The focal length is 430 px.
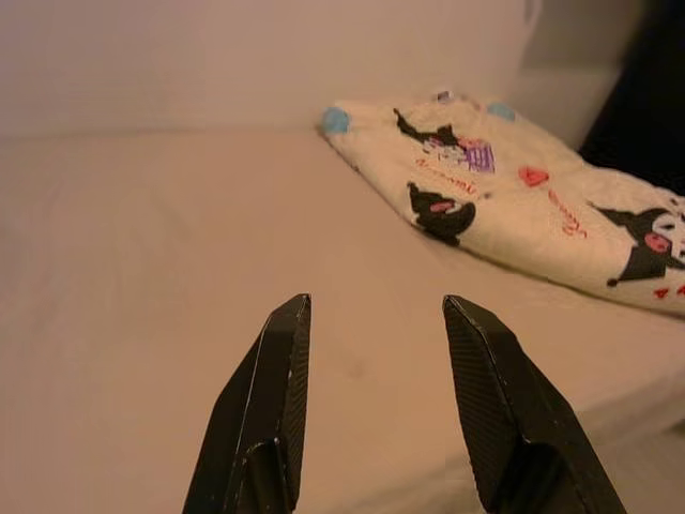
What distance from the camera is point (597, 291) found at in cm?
79.2

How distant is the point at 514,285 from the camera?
0.766 metres

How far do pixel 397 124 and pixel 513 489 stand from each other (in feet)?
3.593

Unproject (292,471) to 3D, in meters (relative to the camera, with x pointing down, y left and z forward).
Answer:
(0.038, 0.009, 0.075)

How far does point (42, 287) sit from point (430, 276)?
1.850 feet

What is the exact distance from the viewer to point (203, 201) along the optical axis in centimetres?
78.1

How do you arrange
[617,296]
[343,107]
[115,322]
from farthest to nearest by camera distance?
[343,107] > [617,296] > [115,322]

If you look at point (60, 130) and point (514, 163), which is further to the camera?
point (514, 163)

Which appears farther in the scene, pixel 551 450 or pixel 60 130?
pixel 60 130

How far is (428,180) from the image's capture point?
89.2cm

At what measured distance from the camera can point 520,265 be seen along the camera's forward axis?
0.797 meters

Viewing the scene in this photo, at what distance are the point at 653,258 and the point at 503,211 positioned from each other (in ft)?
0.923

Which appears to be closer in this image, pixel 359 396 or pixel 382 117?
pixel 359 396

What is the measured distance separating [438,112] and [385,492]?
1.007 metres

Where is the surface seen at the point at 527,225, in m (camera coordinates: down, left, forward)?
(-0.046, -0.331, 0.788)

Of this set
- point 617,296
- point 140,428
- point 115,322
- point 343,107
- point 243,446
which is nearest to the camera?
point 243,446

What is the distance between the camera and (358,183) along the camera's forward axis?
914mm

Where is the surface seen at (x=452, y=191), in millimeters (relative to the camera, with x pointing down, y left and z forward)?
(-119, -213, 863)

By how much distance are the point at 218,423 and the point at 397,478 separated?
0.438 meters

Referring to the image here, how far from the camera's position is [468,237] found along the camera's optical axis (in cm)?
78.9

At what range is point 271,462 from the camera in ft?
0.222

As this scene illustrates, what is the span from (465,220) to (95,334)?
23.64 inches

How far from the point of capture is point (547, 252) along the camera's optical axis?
2.560 feet
